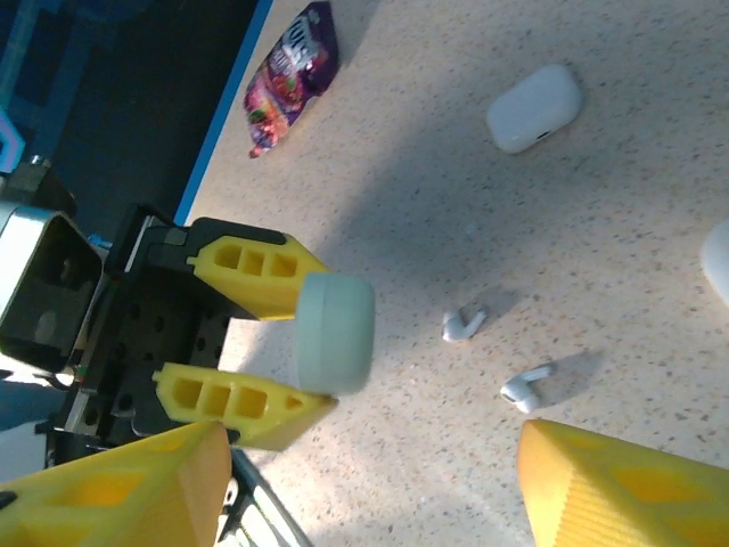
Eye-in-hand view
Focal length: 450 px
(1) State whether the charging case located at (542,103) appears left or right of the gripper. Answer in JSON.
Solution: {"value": "right"}
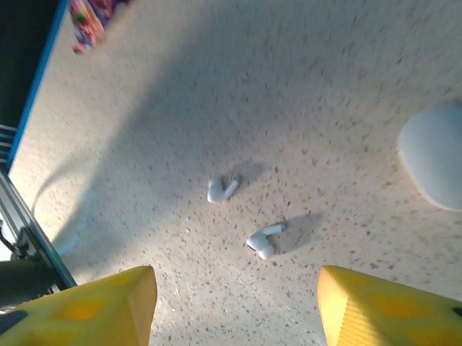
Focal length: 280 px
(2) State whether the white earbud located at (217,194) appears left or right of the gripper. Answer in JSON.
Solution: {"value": "left"}
